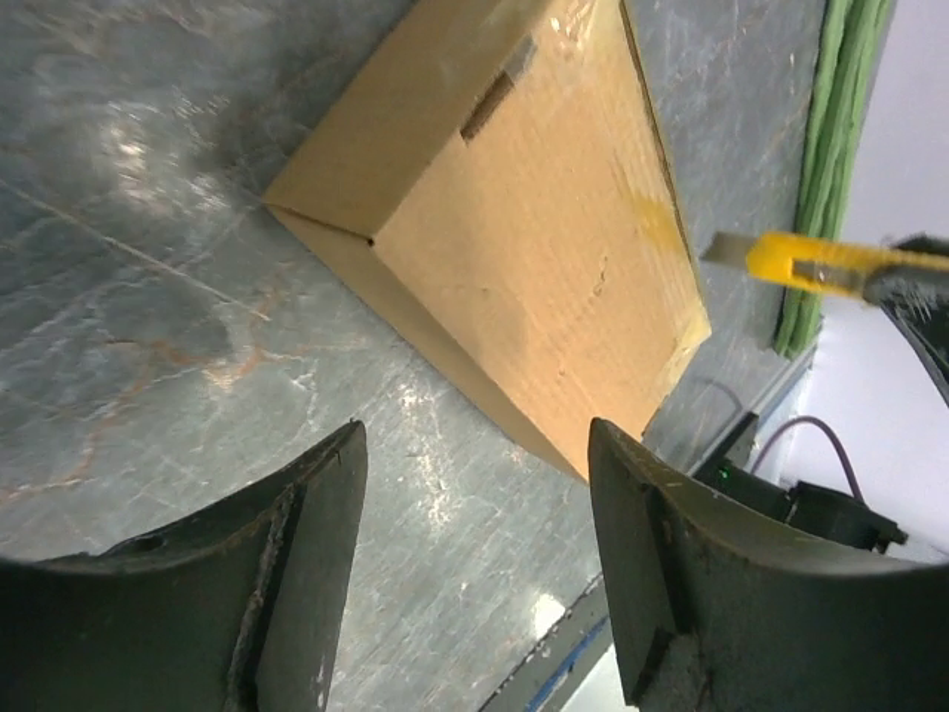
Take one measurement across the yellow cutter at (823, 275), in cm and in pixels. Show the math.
True size ≈ 2.0 cm
Endpoints: (821, 293), (828, 243)
Size in the image = sqrt((828 - 821)^2 + (293 - 243)^2) = 50 px
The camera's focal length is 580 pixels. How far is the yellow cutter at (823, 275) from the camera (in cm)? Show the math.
Depth = focal length * true size / size in the image = 580 * 2.0 / 50 = 23.2 cm
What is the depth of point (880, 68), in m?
0.549
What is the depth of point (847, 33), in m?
0.399
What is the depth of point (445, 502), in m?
0.258
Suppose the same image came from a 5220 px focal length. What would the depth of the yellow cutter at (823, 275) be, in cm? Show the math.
Depth = focal length * true size / size in the image = 5220 * 2.0 / 50 = 208.8 cm
